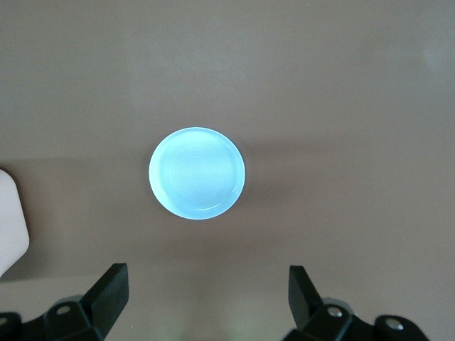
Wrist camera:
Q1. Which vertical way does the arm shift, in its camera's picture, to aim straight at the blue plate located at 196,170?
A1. For pointing at the blue plate located at 196,170, the required shift in the wrist image is up.

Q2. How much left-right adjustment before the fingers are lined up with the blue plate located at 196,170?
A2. Laterally, the blue plate located at 196,170 lies away from the gripper tips by 2.0 inches to the left.

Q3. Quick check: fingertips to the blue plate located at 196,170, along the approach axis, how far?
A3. In the pointing direction, the distance still to close between the jaws and the blue plate located at 196,170 is 15.2 inches.

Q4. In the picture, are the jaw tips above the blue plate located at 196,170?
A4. No.

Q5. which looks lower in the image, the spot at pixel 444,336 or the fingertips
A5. In the image, the spot at pixel 444,336 appears lower than the fingertips.

